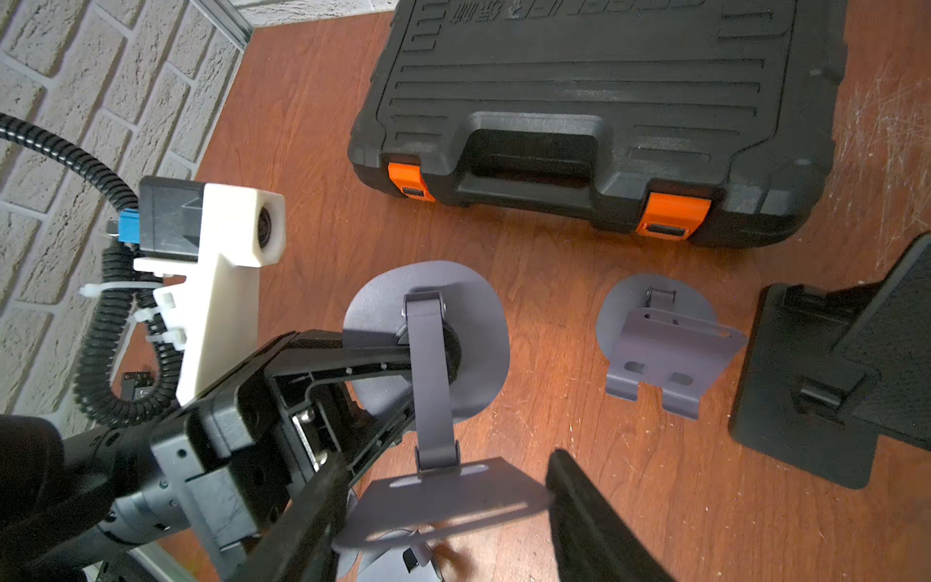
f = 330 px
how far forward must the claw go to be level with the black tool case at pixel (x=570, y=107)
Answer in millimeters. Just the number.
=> 223
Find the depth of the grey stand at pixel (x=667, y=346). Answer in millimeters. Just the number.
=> 204
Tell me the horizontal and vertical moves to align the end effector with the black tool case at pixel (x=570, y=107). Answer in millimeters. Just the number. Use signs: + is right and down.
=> (92, -90)
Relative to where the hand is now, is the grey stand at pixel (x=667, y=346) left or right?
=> right
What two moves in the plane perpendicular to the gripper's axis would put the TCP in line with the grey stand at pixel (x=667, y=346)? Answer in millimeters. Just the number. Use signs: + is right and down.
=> (135, 35)
